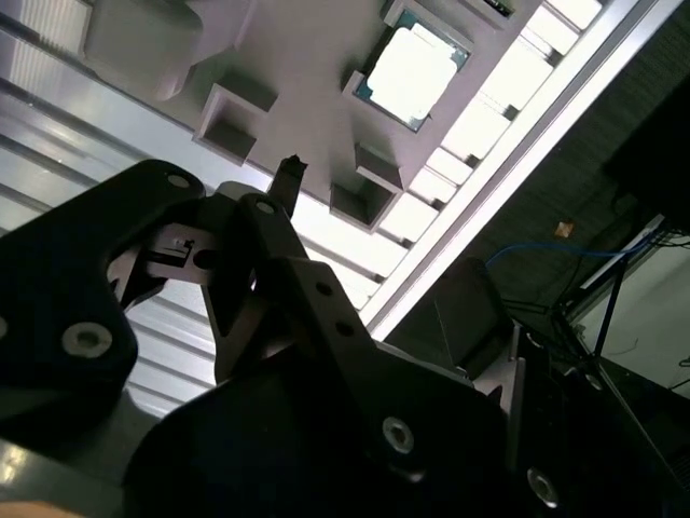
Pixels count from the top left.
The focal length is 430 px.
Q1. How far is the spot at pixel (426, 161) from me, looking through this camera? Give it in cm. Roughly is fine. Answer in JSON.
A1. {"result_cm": 29}

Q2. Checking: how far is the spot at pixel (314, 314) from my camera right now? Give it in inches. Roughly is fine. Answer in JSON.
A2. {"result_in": 3}

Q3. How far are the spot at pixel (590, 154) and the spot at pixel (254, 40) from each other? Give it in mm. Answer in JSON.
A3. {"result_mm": 1101}

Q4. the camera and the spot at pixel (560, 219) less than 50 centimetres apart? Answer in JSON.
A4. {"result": false}

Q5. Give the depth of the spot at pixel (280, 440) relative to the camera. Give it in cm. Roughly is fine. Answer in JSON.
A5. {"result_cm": 6}

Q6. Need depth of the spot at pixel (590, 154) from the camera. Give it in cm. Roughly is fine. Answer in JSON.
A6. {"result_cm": 110}

